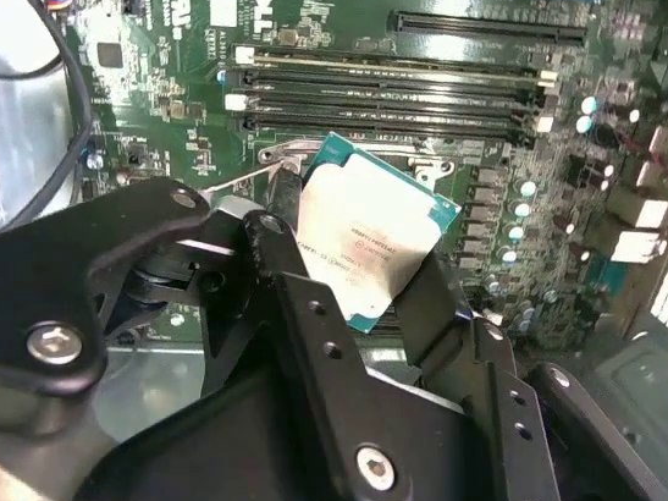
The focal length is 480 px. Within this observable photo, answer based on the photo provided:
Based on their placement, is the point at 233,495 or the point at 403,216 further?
the point at 403,216

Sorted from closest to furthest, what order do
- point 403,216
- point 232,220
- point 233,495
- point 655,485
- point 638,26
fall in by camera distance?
point 233,495
point 655,485
point 232,220
point 403,216
point 638,26

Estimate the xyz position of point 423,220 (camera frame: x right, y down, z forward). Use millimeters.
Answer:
(26, -9, 141)

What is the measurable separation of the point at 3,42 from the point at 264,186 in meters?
0.14

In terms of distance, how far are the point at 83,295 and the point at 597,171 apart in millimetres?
266

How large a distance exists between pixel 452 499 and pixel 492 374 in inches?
1.29

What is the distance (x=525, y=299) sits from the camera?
11.95 inches

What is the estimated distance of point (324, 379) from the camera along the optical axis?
71mm

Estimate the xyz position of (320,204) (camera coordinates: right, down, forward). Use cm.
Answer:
(-0.4, -1.3, 13.8)

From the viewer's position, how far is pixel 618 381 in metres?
0.26

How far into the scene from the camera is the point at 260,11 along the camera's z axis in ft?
0.73

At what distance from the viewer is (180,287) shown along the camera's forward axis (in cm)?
10.3

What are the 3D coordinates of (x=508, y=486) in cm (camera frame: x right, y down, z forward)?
(2.6, 3.5, 7.0)

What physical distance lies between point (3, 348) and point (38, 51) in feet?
0.76

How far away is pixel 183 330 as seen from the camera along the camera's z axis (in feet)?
0.97

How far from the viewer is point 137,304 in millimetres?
98

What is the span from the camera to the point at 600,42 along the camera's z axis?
0.24 m

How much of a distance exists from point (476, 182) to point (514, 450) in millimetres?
204

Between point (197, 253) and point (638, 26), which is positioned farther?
point (638, 26)

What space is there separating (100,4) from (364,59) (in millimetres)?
123

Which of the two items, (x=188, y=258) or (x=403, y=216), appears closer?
(x=188, y=258)

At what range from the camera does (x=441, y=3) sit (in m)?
0.23

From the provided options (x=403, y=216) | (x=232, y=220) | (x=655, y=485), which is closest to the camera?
(x=655, y=485)
